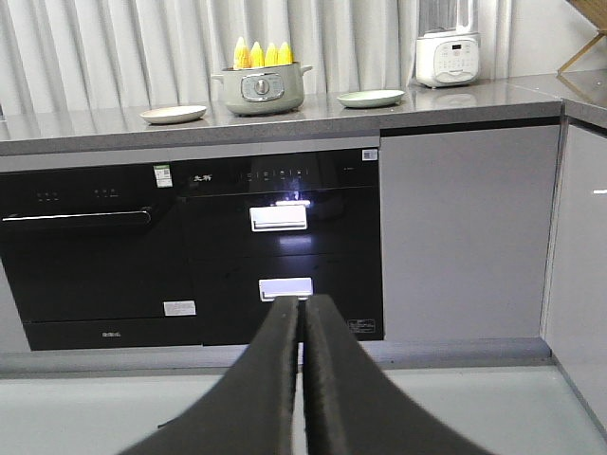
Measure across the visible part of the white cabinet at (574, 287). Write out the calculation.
Real size ≈ 67.4 cm
Edge pixels: (574, 125), (574, 388)
Size in the image = 388 − 125 = 263 px
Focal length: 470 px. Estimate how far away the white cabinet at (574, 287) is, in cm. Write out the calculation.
Depth = focal length × real size ÷ size in the image = 470 × 67.4 ÷ 263 = 120.4 cm
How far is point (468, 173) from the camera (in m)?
1.281
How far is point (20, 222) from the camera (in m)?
1.410
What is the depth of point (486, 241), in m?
1.348
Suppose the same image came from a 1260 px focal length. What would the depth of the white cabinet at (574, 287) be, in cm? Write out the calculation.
Depth = focal length × real size ÷ size in the image = 1260 × 67.4 ÷ 263 = 322.9 cm
